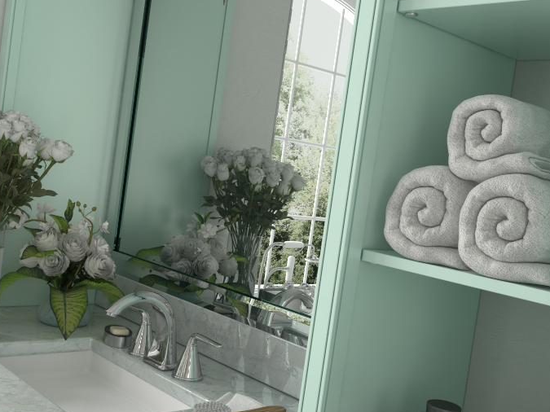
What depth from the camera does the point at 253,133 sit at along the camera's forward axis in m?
2.03

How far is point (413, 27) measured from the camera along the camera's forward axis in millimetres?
1228

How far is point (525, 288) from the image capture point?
100 cm

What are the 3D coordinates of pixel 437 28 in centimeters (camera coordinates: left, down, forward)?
(-28, -31, 127)

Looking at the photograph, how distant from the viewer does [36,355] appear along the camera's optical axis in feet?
6.63

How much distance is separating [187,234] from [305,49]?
2.27 ft

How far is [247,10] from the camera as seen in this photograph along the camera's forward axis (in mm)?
2085

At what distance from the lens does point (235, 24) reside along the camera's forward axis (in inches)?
83.6

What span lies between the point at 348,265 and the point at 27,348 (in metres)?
1.18

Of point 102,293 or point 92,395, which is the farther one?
point 102,293

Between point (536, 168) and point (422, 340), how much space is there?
0.46 m

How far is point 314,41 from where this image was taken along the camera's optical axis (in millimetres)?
1878

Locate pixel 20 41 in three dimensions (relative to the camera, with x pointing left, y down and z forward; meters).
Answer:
(0.80, -0.52, 2.27)

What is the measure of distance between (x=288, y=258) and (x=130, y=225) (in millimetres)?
782

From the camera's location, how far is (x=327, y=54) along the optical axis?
184 cm

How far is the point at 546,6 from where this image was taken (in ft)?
3.41

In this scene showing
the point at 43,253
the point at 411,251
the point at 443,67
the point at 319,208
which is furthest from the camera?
the point at 43,253

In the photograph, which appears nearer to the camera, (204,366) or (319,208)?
(319,208)

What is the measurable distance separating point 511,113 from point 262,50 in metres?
1.09

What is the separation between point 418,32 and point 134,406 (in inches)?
48.7

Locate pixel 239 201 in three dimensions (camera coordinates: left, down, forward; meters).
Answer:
(0.10, -0.01, 2.05)

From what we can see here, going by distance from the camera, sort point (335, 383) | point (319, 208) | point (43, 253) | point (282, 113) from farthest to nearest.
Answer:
point (43, 253) > point (282, 113) > point (319, 208) > point (335, 383)

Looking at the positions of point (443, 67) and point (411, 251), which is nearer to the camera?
point (411, 251)
